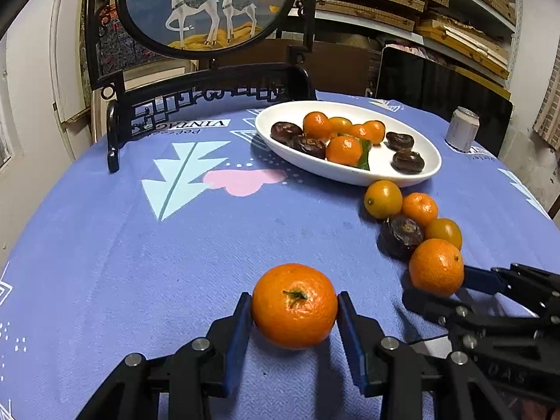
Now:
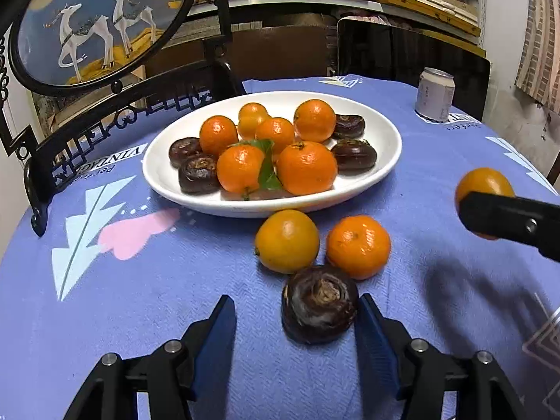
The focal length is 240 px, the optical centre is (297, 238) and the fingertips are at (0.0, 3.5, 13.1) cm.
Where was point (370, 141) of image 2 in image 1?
[420, 154]
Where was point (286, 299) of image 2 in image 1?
[389, 226]
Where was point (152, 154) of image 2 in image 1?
[258, 127]
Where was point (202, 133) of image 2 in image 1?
[306, 121]
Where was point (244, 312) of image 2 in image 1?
[354, 239]
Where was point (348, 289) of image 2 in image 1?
[419, 228]
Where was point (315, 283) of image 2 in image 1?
[404, 221]
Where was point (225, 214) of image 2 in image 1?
[339, 176]
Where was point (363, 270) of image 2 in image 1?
[424, 221]
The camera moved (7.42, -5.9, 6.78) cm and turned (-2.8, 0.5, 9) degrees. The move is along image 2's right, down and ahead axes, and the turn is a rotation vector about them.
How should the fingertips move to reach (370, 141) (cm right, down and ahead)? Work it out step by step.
In image 1: (420, 154)
Lens distortion: too large to triangulate
Estimated depth: about 23.6 cm
Right of the camera: about 7.9 cm
Down from the camera: about -10.5 cm
From the fingertips = (right, down, depth) - fingertips = (7.9, -10.5, 23.6) - (0.0, 3.5, 13.1) = (7.9, -14.0, 10.5) cm
Is that point where the fingertips would close? no
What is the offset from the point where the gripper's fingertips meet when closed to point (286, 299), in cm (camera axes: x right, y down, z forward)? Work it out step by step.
In image 1: (389, 226)
Lens distortion: small
Corrected for the turn = (389, 226) rotated by (2.8, -0.5, -9) degrees = (383, 200)
Disparity in y = 200 - 299 = -99 px
Pixels from centre = 200 - 238 = -38 px
Depth = (focal length * move down - pixels from centre * move ahead) / disparity = (240 * (-5.9) - (-38) * 6.78) / (-99) = (-1416 - (-257.64)) / (-99) = -1158.36 / (-99) = 11.7 cm
Right of the camera = (x - centre x) * depth / focal length = (286 - 297) * 11.7 / 240 = -0.5 cm
Down from the camera = (y - centre y) * depth / focal length = (299 - 238) * 11.7 / 240 = 3.0 cm
From the fingertips = (right, down, depth) - fingertips = (-0.5, 3.0, 11.7) - (0.0, 3.5, 13.1) = (-0.5, -0.5, -1.4) cm
Is that point where the fingertips would close? yes
